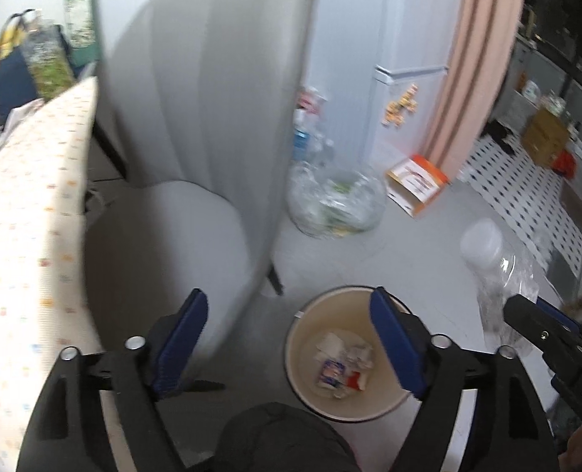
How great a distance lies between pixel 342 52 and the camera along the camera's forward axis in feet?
2.239

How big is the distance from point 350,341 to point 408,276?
0.443m

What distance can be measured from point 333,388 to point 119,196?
2.316 ft

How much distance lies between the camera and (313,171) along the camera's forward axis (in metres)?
0.855

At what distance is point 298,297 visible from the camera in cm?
86.5

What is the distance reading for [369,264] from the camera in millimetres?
925

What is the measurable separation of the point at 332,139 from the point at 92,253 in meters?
0.945

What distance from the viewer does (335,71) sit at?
764 mm

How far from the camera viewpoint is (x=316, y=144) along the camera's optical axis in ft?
3.056

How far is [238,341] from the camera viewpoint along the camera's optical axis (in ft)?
2.567

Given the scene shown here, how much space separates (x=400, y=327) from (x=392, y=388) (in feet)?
1.444

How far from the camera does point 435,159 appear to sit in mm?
1074

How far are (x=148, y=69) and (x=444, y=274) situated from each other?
1.156 meters

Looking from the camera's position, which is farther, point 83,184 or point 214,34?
point 214,34

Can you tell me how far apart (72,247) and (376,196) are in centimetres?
79.5

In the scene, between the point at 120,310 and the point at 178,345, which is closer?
the point at 178,345

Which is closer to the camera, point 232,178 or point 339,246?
point 232,178

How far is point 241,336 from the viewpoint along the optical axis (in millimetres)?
792

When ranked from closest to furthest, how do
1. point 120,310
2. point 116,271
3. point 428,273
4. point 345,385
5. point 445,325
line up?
point 120,310 < point 116,271 < point 345,385 < point 445,325 < point 428,273

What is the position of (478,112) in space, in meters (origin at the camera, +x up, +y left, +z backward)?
(0.496, -0.777, -0.745)

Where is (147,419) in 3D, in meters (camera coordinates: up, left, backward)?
(-0.048, 0.037, -0.046)

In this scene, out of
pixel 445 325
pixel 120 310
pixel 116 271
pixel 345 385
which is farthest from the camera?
pixel 445 325

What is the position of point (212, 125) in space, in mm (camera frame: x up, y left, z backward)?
(196, 140, -411)
